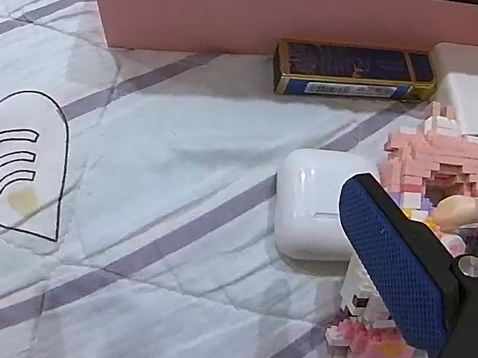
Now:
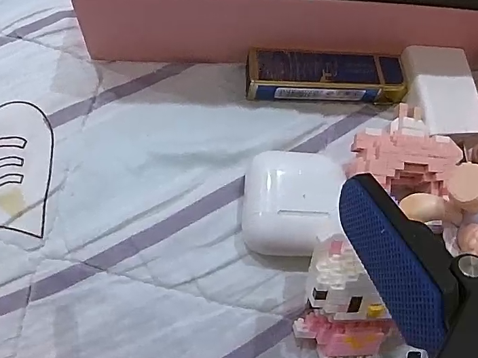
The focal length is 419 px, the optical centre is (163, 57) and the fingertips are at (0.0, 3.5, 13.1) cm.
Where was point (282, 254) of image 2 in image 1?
[317, 258]
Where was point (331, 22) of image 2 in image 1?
[365, 15]
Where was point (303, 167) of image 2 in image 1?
[337, 166]
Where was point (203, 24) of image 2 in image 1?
[233, 12]
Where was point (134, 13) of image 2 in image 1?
out of view
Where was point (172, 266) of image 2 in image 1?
[199, 272]
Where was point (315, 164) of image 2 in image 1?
[349, 163]
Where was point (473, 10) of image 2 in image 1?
out of view
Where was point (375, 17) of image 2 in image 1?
[405, 12]
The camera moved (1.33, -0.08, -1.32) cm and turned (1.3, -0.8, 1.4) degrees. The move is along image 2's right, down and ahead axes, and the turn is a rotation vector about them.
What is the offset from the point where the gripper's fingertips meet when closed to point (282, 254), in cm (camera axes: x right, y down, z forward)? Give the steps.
Same point in image 1: (317, 258)
Lens distortion: too large to triangulate
Depth ≈ 14.3 cm
Right of the camera ≈ 4.5 cm
Down from the camera ≈ 7.5 cm
From the fingertips = (right, down, depth) - fingertips = (4.5, 7.5, 14.3) - (0.0, 3.5, 13.1) = (4.5, 4.0, 1.2) cm
Between the fingers? no
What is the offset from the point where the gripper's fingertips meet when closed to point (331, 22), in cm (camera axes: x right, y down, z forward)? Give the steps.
Same point in image 1: (365, 15)
Lens distortion: too large to triangulate
Depth ≈ 17.6 cm
Right of the camera ≈ 7.5 cm
Down from the camera ≈ -1.6 cm
From the fingertips = (right, down, depth) - fingertips = (7.5, -1.6, 17.6) - (0.0, 3.5, 13.1) = (7.5, -5.1, 4.5) cm
Between the fingers? no
